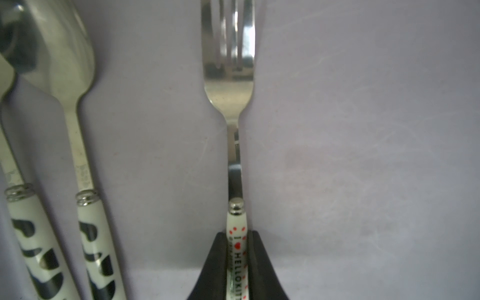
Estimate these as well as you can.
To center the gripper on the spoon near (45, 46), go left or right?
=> Left
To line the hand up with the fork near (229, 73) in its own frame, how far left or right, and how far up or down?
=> Left 0.4 centimetres / up 8.1 centimetres
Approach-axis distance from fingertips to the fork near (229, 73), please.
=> 1.9 centimetres
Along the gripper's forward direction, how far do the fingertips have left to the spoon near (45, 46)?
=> 1.3 centimetres
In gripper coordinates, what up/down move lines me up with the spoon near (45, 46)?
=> Up 9.1 centimetres
